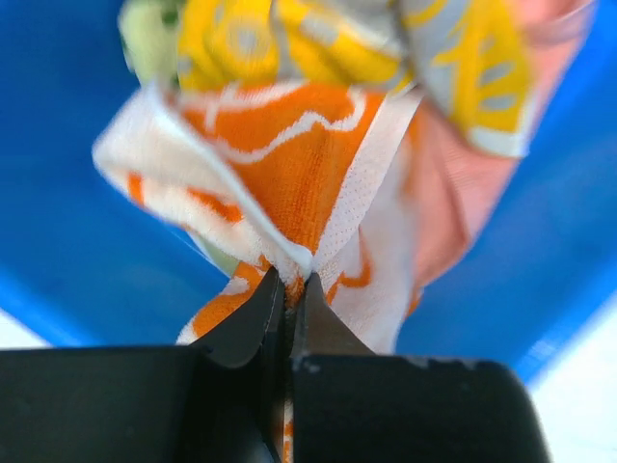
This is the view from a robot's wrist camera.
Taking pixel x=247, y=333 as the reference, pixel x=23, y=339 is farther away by 22.9cm.
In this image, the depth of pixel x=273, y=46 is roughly 20.5cm.
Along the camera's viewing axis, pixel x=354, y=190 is 17.6cm out.
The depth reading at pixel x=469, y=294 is 22.9cm.
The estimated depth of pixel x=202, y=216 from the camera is 17.3cm.
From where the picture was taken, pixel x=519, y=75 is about 24.7cm away.
